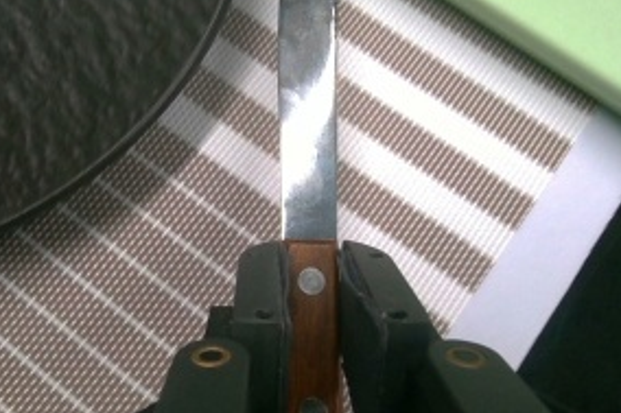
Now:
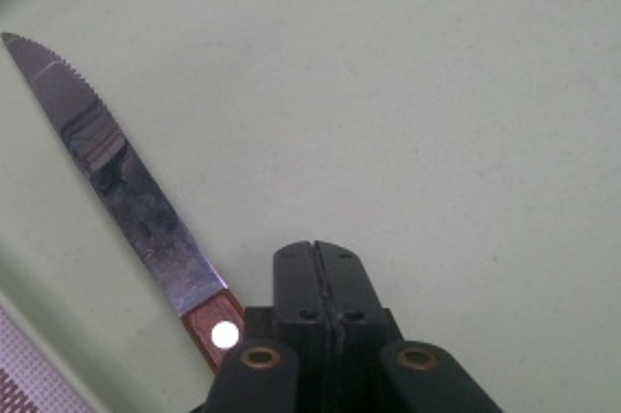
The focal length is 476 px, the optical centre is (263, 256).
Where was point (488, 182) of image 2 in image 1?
out of view
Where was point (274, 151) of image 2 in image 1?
out of view
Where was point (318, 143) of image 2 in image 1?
out of view
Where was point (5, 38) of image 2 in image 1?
out of view
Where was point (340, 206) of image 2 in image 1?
out of view
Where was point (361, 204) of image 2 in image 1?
out of view
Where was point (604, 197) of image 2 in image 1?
out of view
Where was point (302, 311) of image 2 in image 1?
on the gripper
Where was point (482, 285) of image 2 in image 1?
out of view
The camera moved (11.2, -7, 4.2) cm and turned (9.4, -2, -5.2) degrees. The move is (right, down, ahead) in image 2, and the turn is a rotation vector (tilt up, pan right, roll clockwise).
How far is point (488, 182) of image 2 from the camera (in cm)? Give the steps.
Same point in image 1: out of view, so can't triangulate
Estimated depth ~ 12.8 cm
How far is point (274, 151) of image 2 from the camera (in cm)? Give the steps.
Same point in image 1: out of view, so can't triangulate
Estimated depth ~ 13.1 cm
